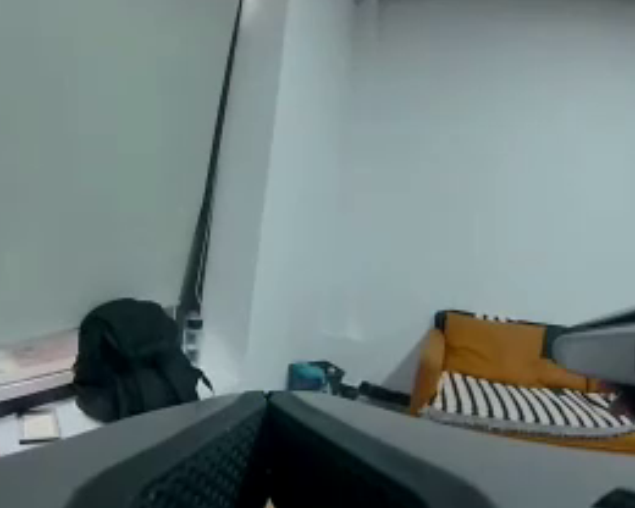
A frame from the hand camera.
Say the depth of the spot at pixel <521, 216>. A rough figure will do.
2.0 m.

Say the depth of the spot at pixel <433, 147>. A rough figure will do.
2.1 m.

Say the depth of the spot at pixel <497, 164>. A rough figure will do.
2.0 m.

